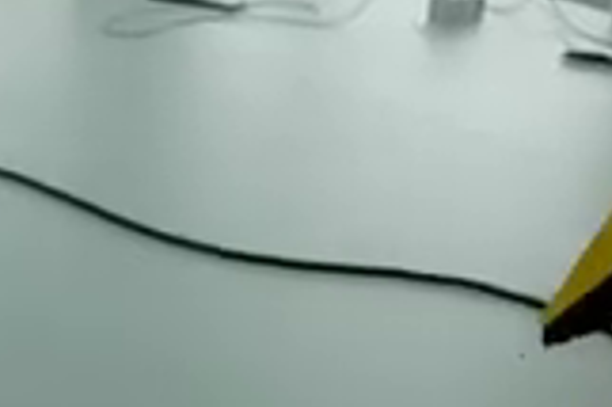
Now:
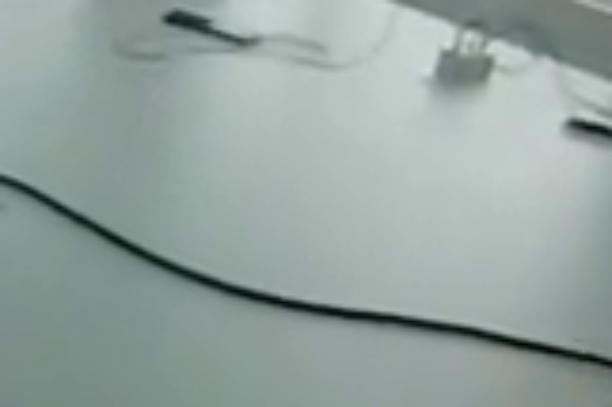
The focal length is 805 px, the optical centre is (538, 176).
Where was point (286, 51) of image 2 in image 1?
[275, 13]
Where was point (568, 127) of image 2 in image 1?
[567, 59]
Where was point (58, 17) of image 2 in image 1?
[41, 6]
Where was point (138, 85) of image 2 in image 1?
[126, 63]
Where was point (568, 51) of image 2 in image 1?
out of view
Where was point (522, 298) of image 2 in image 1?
[531, 237]
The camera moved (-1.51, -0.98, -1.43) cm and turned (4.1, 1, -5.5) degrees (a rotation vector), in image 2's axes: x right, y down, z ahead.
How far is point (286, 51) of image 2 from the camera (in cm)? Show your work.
Same point in image 1: (275, 13)
Lens distortion: too large to triangulate
Depth by eye ≈ 132.1 cm
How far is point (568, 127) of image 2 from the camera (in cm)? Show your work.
Same point in image 1: (567, 59)
Lens distortion: small
Corrected for the turn = (567, 59) rotated by (-4.1, -1, 5.5) degrees = (561, 120)
Parallax in x = 561 − 568 = -7 px, too small to triangulate
Depth by eye ≈ 143.8 cm
